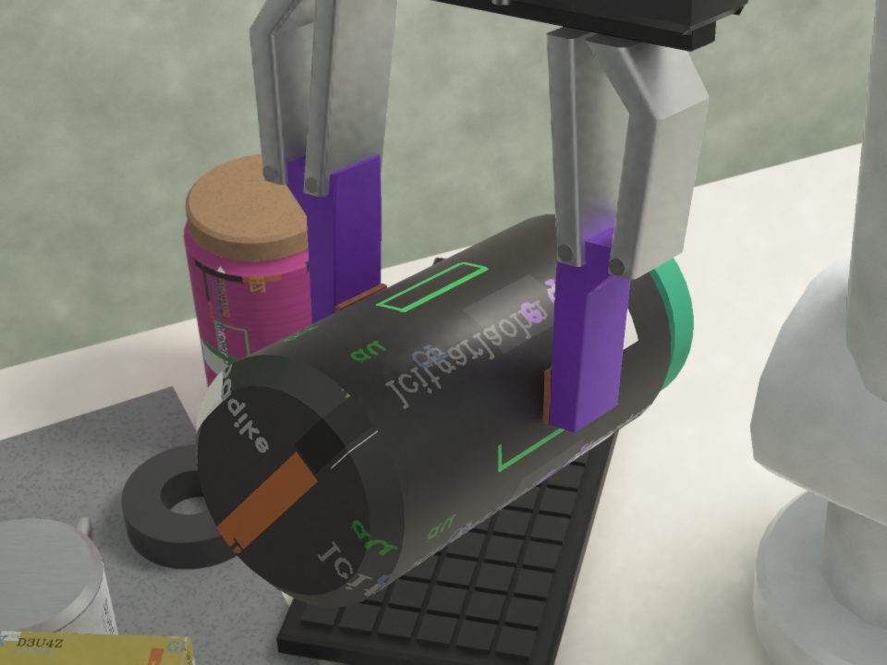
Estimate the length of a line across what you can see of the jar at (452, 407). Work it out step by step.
Real size ~ 6.5 cm
Endpoints: (392, 286), (503, 507)
Apparent size = sqrt((503 - 392)**2 + (507 - 286)**2) = 247 px
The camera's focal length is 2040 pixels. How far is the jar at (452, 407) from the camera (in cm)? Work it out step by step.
Distance = focal length * real size / apparent size = 2040 * 6.5 / 247 = 53.7 cm
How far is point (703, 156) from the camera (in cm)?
161.3
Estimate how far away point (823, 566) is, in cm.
94.5
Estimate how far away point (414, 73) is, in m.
1.47
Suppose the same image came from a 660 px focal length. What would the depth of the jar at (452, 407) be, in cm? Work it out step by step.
Distance = focal length * real size / apparent size = 660 * 6.5 / 247 = 17.4 cm
